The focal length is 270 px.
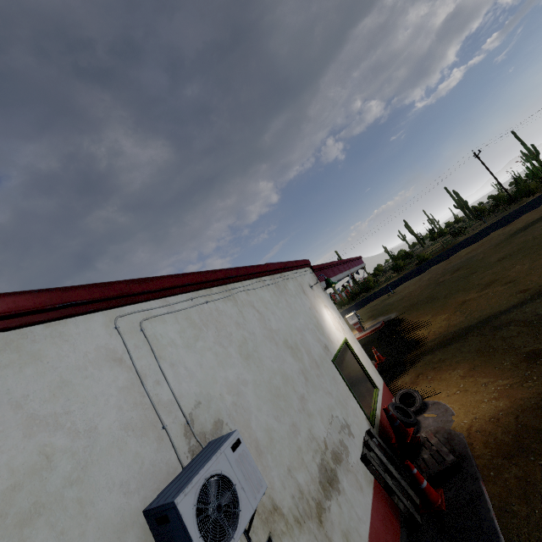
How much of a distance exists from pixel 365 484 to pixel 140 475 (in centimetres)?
383

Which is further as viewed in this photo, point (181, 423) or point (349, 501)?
point (349, 501)

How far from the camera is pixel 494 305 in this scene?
10.7 meters

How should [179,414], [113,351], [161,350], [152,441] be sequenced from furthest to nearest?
[161,350]
[179,414]
[113,351]
[152,441]

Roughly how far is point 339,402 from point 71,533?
4.41 meters

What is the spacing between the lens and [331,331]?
274 inches

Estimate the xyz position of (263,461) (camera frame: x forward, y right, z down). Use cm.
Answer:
(303, -8, 212)

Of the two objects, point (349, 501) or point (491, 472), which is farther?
point (491, 472)

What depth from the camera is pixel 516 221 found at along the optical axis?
74.5ft

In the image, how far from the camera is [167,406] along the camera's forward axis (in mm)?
2518

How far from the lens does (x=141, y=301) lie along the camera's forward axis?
2.89 m

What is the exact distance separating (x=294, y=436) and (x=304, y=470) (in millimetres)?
383

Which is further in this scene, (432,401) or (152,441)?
(432,401)

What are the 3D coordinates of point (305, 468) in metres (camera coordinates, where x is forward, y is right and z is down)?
(3.46, 0.44, 2.53)

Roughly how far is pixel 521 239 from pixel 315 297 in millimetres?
17411

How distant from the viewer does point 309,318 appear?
630cm

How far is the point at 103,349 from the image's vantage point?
237 centimetres

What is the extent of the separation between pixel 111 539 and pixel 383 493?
14.9 ft

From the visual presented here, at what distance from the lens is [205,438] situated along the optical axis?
2.64 meters

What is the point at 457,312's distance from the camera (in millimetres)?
12281

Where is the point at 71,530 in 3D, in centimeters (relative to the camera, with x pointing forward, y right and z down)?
(164, -120, 157)

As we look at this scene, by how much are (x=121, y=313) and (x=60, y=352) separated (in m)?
0.64

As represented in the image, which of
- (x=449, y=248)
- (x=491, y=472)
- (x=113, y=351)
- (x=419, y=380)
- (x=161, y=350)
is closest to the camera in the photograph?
(x=113, y=351)
